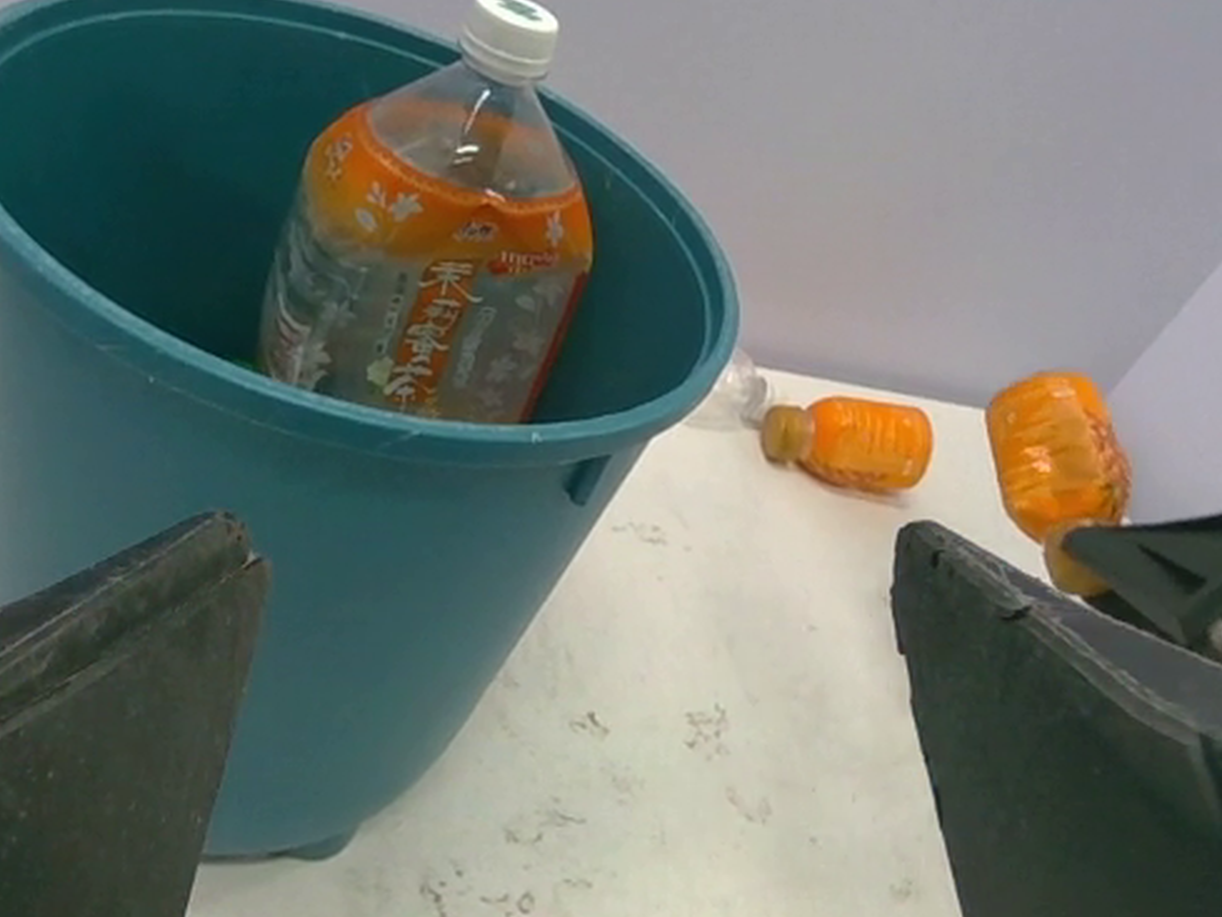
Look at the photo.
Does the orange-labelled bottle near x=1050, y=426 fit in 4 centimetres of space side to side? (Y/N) N
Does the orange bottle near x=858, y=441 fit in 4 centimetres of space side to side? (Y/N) N
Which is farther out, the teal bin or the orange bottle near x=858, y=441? the orange bottle
